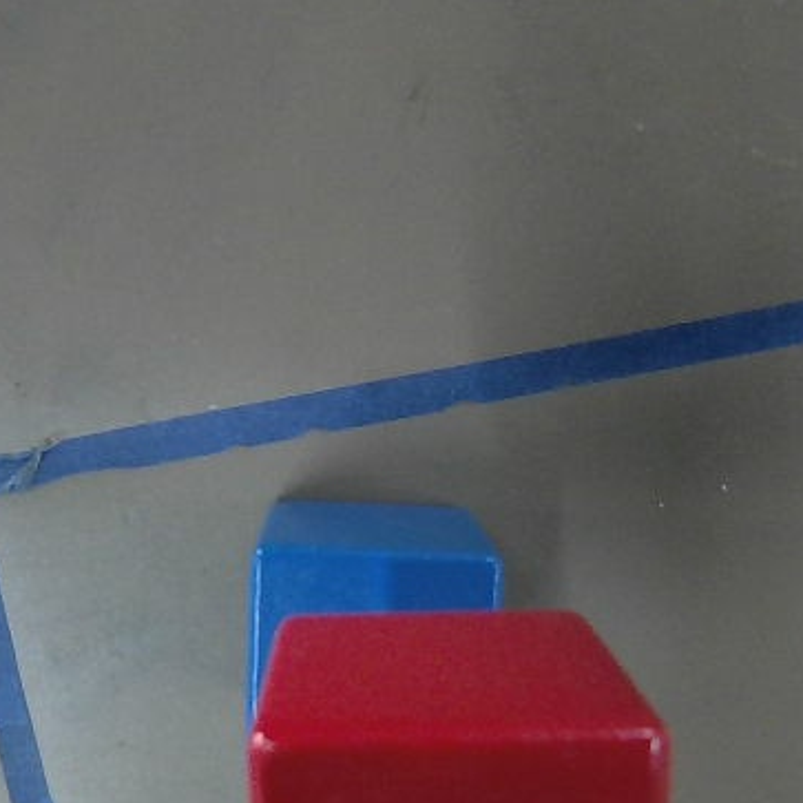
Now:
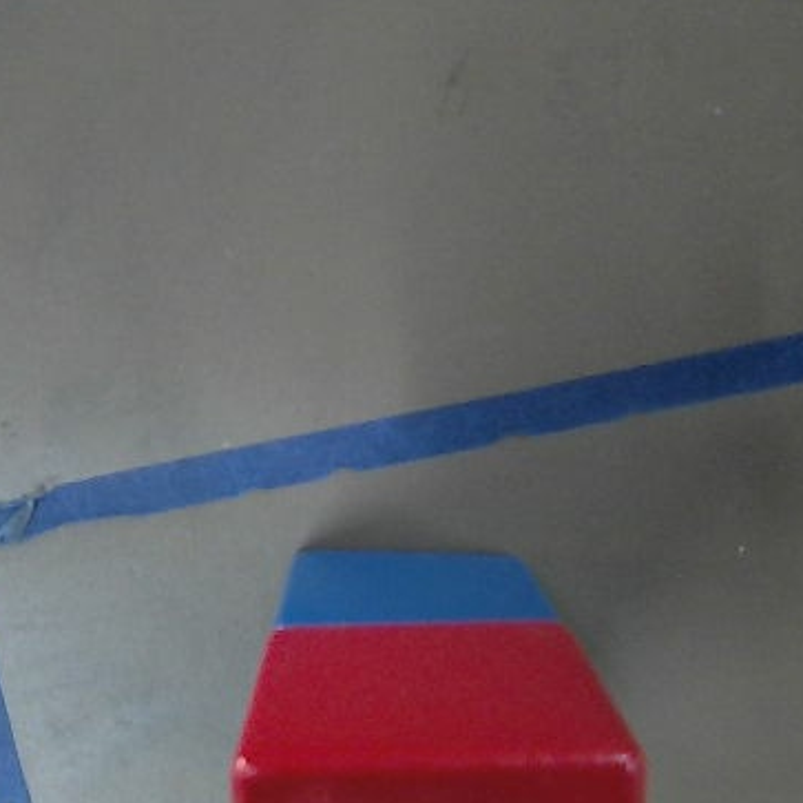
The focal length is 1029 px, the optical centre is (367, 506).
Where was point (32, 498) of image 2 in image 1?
[39, 451]
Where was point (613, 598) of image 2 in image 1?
[549, 547]
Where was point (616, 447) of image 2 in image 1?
[551, 415]
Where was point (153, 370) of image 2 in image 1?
[150, 340]
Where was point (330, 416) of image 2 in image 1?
[304, 383]
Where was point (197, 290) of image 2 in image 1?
[190, 271]
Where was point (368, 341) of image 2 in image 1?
[338, 318]
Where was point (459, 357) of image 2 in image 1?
[416, 333]
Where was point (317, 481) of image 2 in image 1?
[291, 440]
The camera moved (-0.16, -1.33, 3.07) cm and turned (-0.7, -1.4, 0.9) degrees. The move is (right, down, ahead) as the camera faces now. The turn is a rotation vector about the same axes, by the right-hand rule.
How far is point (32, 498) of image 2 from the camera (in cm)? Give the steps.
In image 1: (39, 451)
Lens distortion: small
Corrected for the turn = (39, 451) rotated by (0.7, 1.4, -0.9) degrees = (65, 444)
Disparity in y = 444 − 498 = -54 px
Pixels from centre = 444 − 506 = -62 px
Depth = (focal length × move down − pixels from centre × move ahead) / disparity = (1029 × (-1.33) − (-62) × 3.07) / (-54) = (-1368.57 − (-190.34)) / (-54) = -1178.23 / (-54) = 21.8 cm
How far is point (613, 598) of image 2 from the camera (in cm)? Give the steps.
In image 1: (549, 547)
Lens distortion: small
Corrected for the turn = (549, 547) rotated by (0.7, 1.4, -0.9) degrees = (575, 532)
Disparity in y = 532 − 598 = -66 px
Pixels from centre = 532 − 506 = 26 px
Depth = (focal length × move down − pixels from centre × move ahead) / disparity = (1029 × (-1.33) − 26 × 3.07) / (-66) = (-1368.57 − 79.82) / (-66) = -1448.39 / (-66) = 21.9 cm
